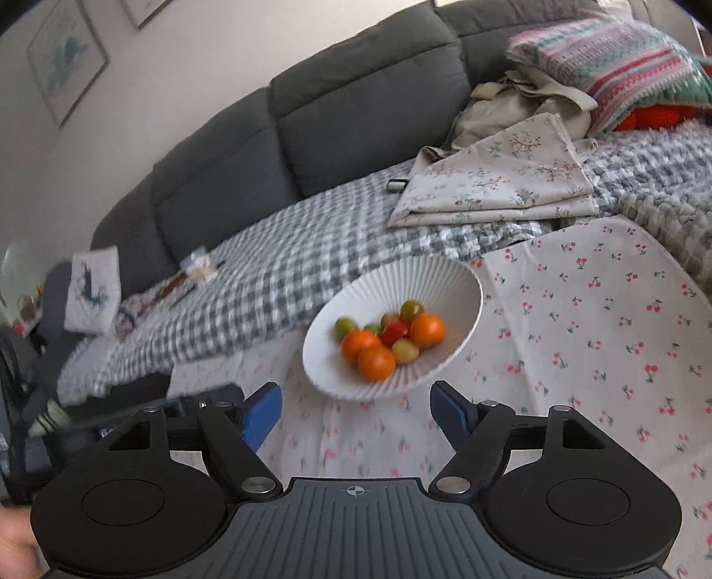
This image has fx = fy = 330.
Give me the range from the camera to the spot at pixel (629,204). The estimated depth of the spot at pixel (629,204) from the camera is 29.8 cm.
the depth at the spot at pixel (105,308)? The z-distance from the camera to the spot at pixel (105,308) is 110.2 cm.
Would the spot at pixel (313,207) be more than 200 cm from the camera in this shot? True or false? False
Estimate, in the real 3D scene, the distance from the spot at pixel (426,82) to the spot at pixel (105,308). The spot at pixel (426,82) and the spot at pixel (105,308) sit about 142.4 cm from each other.
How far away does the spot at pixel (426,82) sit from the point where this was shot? In camera coordinates, the spot at pixel (426,82) has a depth of 70.3 cm.
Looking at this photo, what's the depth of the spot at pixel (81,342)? The estimated depth of the spot at pixel (81,342) from the camera is 114.3 cm.
